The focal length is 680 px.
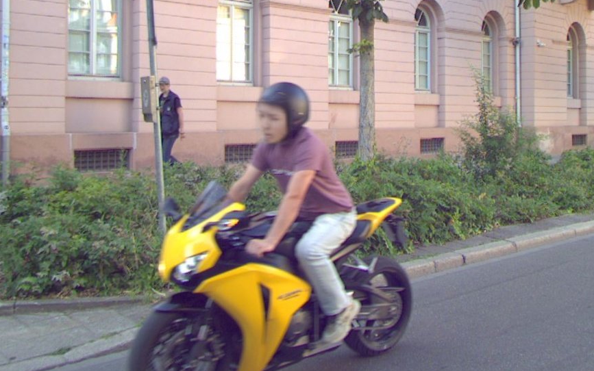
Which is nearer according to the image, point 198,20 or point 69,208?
point 69,208

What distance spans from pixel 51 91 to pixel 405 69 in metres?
9.06

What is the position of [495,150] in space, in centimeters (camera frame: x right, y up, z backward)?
(364, 64, -1245)

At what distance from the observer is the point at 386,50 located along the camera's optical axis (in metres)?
16.5

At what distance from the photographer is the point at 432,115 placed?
59.9 ft

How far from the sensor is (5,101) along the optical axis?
418 inches

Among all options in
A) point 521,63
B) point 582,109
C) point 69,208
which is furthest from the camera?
point 582,109

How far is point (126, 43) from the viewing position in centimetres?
1229

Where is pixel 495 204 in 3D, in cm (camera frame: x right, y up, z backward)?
(287, -24, -986)

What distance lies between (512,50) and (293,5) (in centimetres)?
875

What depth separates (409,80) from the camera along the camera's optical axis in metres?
17.1

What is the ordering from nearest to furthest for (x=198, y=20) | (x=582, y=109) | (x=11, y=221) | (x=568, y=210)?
1. (x=11, y=221)
2. (x=568, y=210)
3. (x=198, y=20)
4. (x=582, y=109)

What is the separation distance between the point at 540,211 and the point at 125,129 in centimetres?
727

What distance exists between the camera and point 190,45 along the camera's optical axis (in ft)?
42.2

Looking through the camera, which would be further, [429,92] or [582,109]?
[582,109]

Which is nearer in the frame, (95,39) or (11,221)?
(11,221)

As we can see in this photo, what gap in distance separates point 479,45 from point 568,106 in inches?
177

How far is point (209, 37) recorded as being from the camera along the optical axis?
13.2m

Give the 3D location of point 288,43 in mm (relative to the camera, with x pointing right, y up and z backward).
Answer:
(-175, 2960, -14467)

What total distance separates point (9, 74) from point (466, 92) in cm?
1227

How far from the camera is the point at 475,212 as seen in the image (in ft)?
29.7

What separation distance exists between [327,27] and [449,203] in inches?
302

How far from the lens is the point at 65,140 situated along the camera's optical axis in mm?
11351
